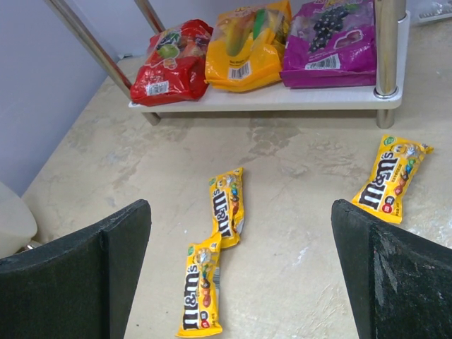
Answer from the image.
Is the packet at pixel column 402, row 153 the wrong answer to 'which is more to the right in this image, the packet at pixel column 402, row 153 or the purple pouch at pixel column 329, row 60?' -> No.
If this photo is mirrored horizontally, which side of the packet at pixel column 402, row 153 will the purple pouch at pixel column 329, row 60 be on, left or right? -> Right.
